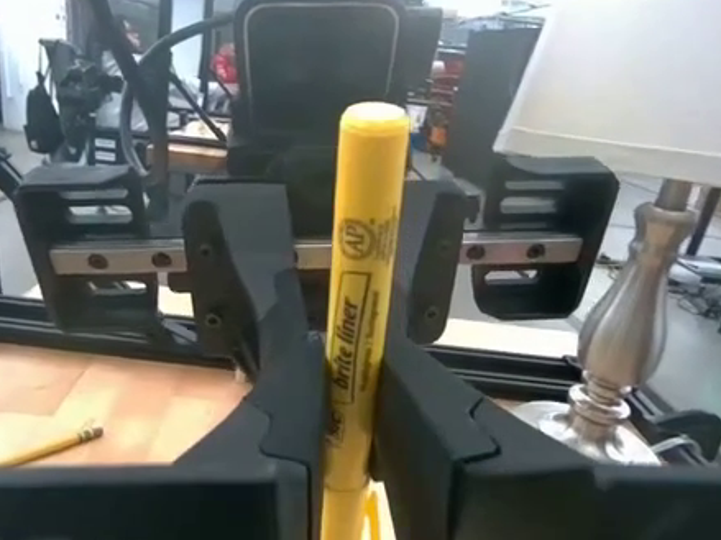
Is the surface at <496, 199> farther from the camera than the surface at <597, 361>?
A. Yes
B. No
=> B. No
Compute the norm of the vector from the surface at <242, 189> to the surface at <659, 439>.
A. 1005 millimetres
B. 1897 millimetres
C. 282 millimetres
D. 532 millimetres
=> D. 532 millimetres
From the camera, how far is the surface at <588, 450>?
A. 316 millimetres
B. 456 millimetres
=> B. 456 millimetres
closer one? the surface at <659, 439> / the surface at <242, 189>
A. the surface at <242, 189>
B. the surface at <659, 439>
=> A. the surface at <242, 189>
Given the surface at <707, 255> and the surface at <680, 110>, return the one closer to the camera.
A. the surface at <707, 255>
B. the surface at <680, 110>
=> B. the surface at <680, 110>
